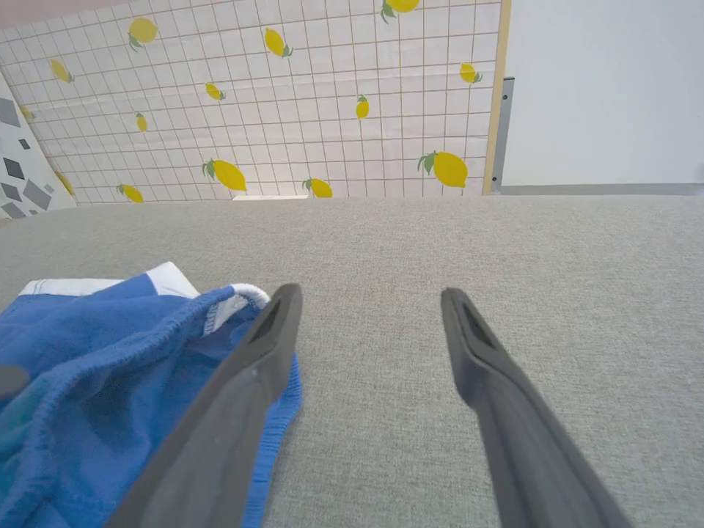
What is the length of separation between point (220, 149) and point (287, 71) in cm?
27.8

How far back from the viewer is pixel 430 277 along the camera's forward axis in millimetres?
269

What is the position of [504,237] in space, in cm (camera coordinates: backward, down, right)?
(-30.8, -2.3, 13.0)

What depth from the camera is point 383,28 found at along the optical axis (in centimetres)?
72.6

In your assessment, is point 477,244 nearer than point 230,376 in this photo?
No

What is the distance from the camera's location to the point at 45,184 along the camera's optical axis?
3.676ft

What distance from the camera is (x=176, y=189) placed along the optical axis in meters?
1.046

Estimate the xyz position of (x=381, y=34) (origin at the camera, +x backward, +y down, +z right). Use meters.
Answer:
(-0.731, -0.469, 0.061)

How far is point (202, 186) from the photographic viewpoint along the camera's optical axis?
1.023 metres

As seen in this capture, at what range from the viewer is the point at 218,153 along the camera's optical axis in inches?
37.59

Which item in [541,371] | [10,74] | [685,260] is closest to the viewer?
[541,371]

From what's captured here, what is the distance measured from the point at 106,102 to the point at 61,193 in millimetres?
403

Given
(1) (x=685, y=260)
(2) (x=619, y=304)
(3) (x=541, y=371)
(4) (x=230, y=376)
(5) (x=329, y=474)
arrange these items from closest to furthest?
(4) (x=230, y=376) < (5) (x=329, y=474) < (3) (x=541, y=371) < (2) (x=619, y=304) < (1) (x=685, y=260)

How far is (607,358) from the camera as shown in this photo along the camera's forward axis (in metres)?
0.195

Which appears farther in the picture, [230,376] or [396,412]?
[396,412]

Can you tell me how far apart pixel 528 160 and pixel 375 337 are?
95.7 centimetres

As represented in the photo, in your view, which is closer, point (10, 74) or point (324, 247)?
point (324, 247)

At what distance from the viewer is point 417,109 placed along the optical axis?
80.0 centimetres

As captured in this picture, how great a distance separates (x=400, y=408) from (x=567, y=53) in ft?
3.238

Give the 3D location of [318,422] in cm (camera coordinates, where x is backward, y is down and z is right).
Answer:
(-18.6, 8.1, -1.7)

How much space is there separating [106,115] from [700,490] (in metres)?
1.225

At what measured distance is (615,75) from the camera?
0.838 metres

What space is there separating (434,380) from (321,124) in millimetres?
781
